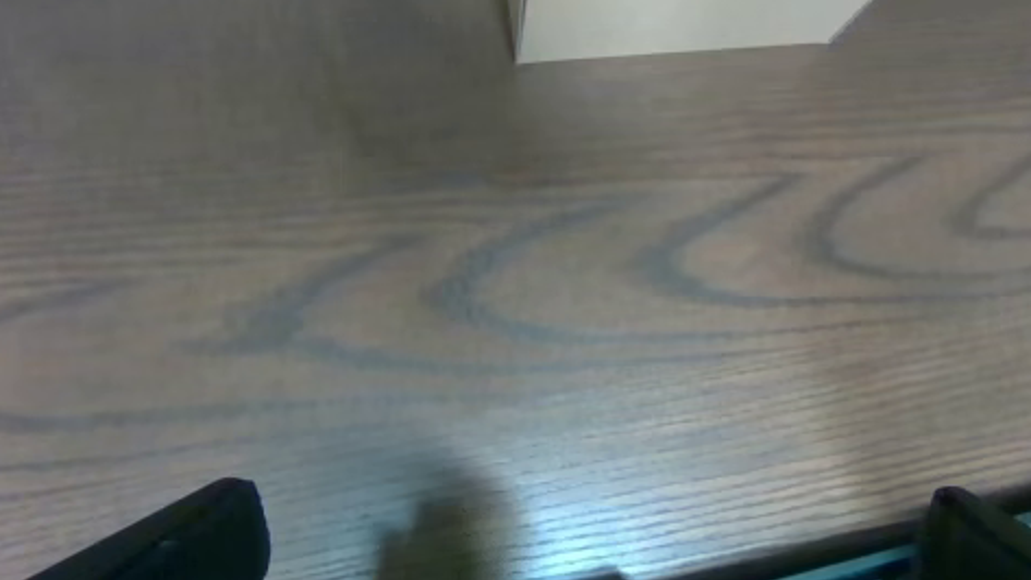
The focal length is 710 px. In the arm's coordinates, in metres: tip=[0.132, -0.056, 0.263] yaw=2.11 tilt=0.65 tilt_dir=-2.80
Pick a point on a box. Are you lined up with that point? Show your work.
Box: at (716, 1)
Where the gripper would land if lowered straight down: (502, 433)
Gap right in the image ≈ 0.095 m
Gap up in the image ≈ 0.213 m
Image right, in the arm's axes = (cos(yaw), sin(yaw)) = (cos(2.11), sin(2.11)) = (-0.513, 0.858)
Image up, in the arm's axes = (-sin(yaw), cos(yaw)) = (-0.858, -0.513)
Move = gap right × image right + gap up × image up = 0.095 × (-0.513, 0.858) + 0.213 × (-0.858, -0.513) = (-0.231, -0.028) m
New position = tip + move = (0.132, -0.056) + (-0.231, -0.028) = (-0.099, -0.084) m
Length of the move = √((-0.231)² + (-0.028)²) = 0.233 m
Lined up (within 0.02 m)? 0.233 ≥ 0.02, so no
